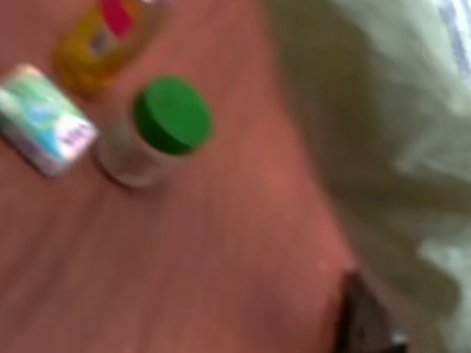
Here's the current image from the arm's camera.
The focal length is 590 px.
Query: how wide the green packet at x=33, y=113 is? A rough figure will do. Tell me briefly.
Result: Roughly 53 mm.
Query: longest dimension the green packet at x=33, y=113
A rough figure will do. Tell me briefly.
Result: Probably 76 mm.
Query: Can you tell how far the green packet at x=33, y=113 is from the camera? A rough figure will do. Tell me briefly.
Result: 437 mm from the camera.
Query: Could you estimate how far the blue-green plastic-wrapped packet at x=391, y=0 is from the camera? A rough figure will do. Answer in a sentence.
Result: The camera is 81 mm from the blue-green plastic-wrapped packet at x=391, y=0.
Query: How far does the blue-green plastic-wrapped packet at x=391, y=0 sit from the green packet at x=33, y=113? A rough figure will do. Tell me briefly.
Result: ~417 mm
